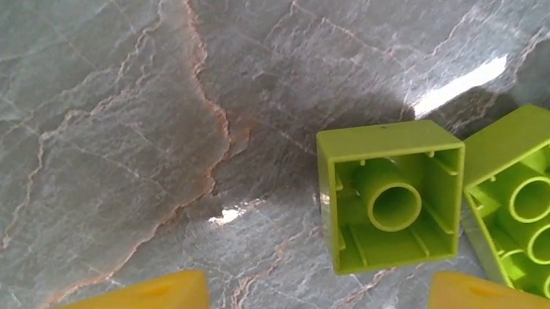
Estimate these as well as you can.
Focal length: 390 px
For someone standing opposite the camera and facing it, is the longer lime brick at (x=535, y=208) to their left or right of the square lime green brick at (x=392, y=198)?
left
Which vertical edge of the frame is not the closest one to the square lime green brick at (x=392, y=198), left or right?
left
